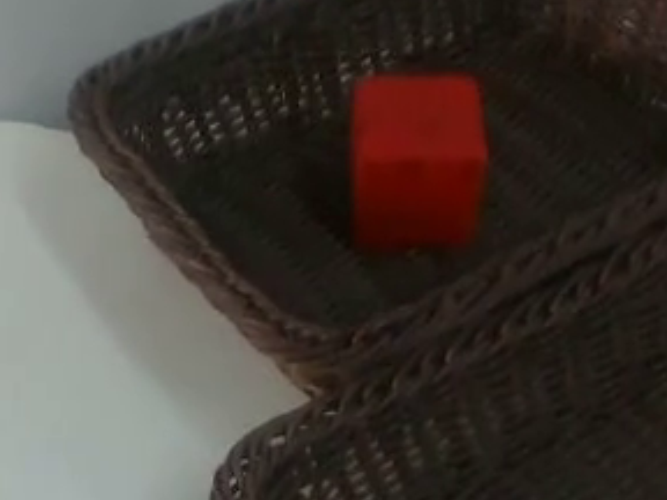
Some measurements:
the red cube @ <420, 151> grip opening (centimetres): 5.1
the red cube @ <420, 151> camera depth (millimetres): 551
